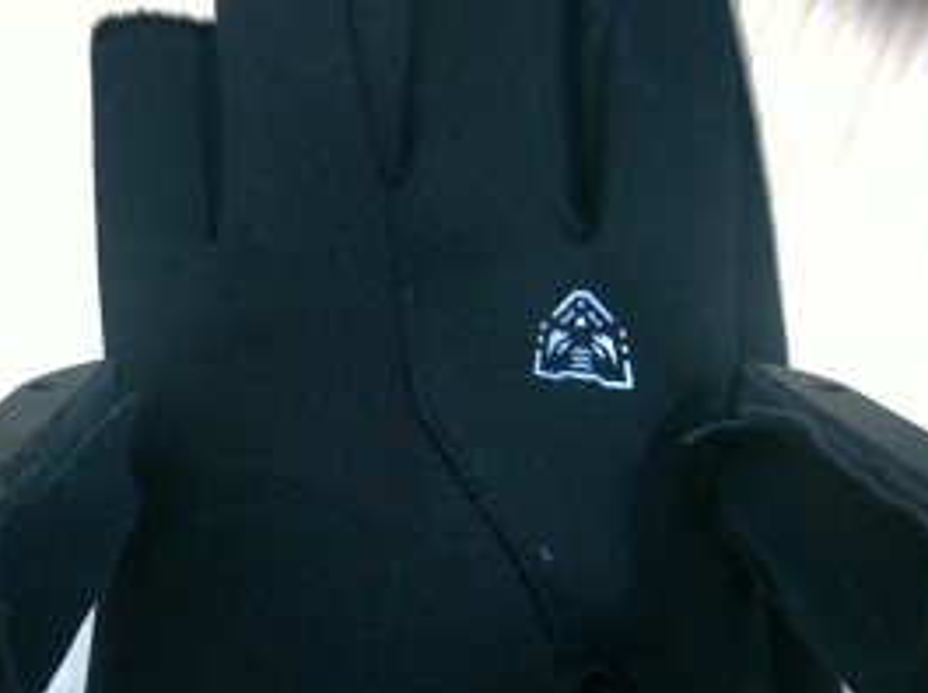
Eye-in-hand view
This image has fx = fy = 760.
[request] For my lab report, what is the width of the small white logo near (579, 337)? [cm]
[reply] 1.2 cm wide.
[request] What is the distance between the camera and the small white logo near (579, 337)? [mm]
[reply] Approximately 111 mm.
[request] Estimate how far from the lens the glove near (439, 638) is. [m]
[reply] Looks like 0.097 m.
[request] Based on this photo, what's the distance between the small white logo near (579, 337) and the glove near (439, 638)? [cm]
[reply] About 4.7 cm.
